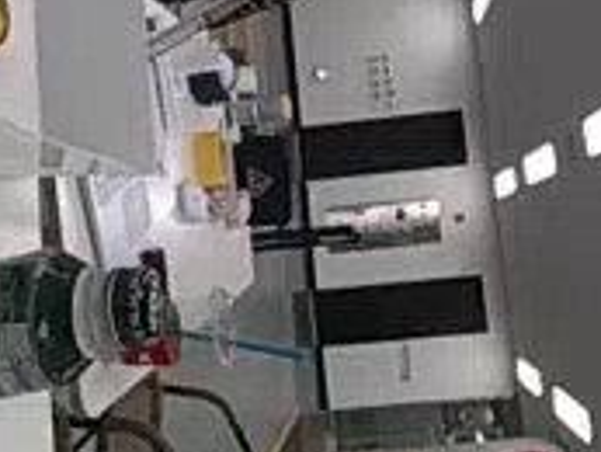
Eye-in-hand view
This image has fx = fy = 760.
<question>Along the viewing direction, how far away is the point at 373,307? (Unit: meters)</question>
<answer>8.282</answer>
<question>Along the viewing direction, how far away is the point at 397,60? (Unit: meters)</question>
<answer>8.388</answer>
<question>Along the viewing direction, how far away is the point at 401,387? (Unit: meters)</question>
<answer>8.184</answer>
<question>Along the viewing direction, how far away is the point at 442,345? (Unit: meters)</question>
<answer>8.260</answer>
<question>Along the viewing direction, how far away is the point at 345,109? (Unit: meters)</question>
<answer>8.259</answer>
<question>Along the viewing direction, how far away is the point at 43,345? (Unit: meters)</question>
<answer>0.342</answer>
